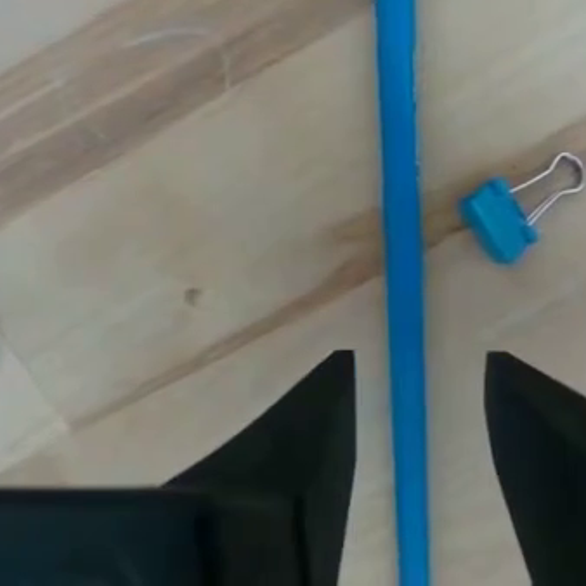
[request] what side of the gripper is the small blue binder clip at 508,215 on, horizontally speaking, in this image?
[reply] Right.
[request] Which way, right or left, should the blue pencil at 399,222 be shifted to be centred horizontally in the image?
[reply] Left.
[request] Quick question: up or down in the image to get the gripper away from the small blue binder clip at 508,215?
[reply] Down.
